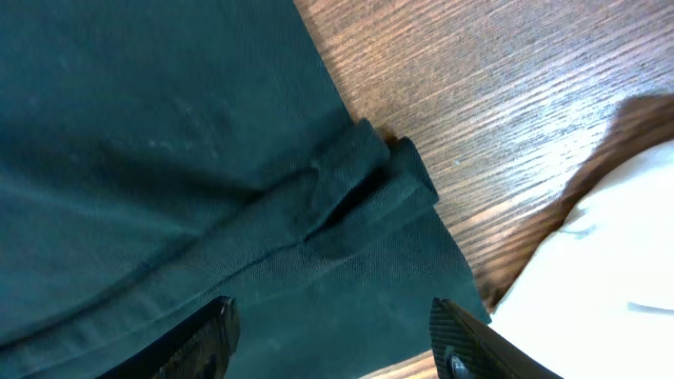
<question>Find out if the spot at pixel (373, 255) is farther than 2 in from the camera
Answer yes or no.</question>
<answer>Yes</answer>
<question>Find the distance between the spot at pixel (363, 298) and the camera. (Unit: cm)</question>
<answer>Approx. 16.0 cm</answer>
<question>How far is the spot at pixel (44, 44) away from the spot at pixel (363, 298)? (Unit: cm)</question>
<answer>Approx. 16.3 cm</answer>
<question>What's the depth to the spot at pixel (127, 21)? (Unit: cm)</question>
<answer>Approx. 12.1 cm</answer>
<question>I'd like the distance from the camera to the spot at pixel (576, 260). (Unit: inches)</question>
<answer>Approx. 5.4 in</answer>
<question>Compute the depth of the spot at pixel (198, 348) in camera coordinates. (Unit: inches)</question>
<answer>Approx. 2.8 in</answer>
